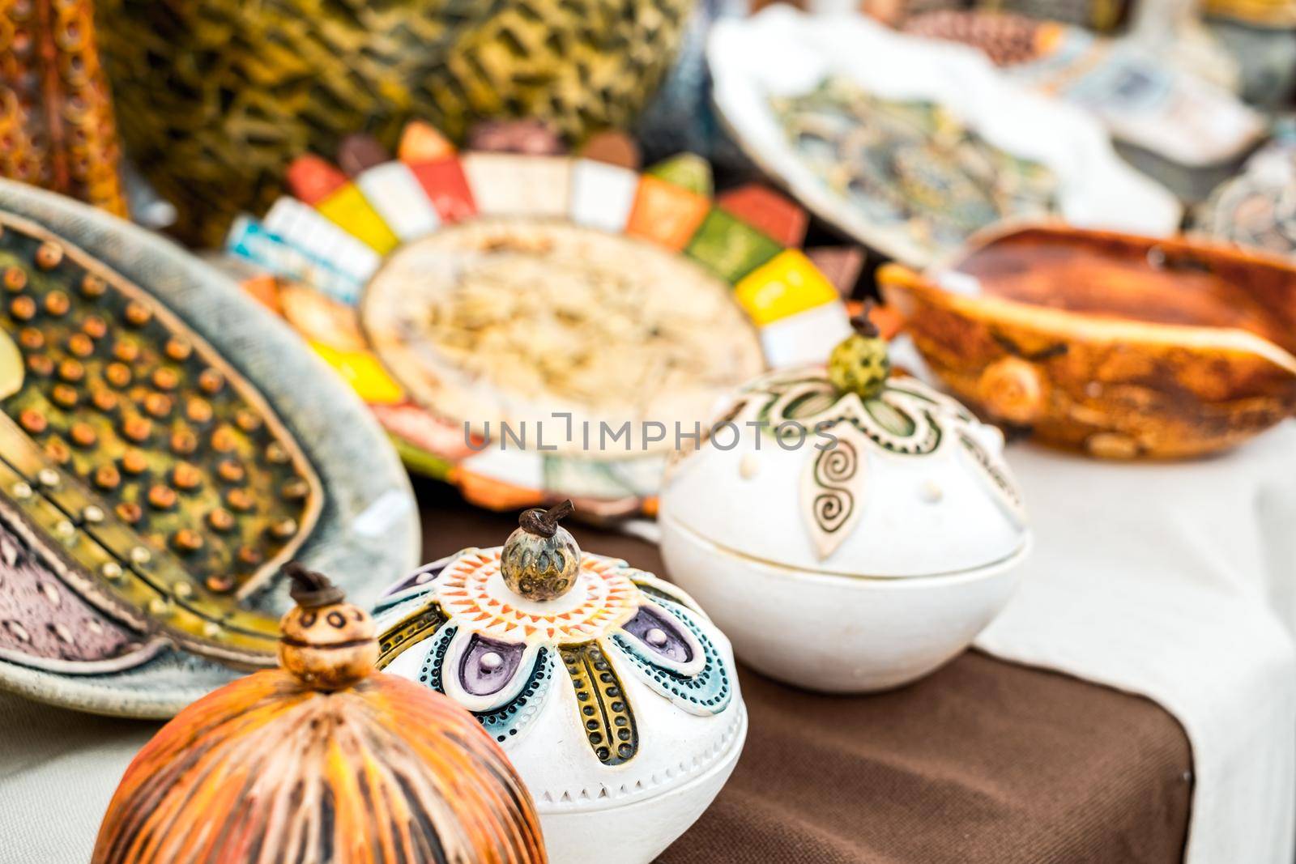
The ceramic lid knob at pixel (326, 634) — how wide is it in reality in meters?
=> 0.026 metres
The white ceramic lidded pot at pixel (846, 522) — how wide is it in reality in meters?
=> 0.131 metres
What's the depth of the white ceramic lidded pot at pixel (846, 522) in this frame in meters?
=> 0.611 metres
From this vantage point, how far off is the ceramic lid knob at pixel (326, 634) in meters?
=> 0.464 metres
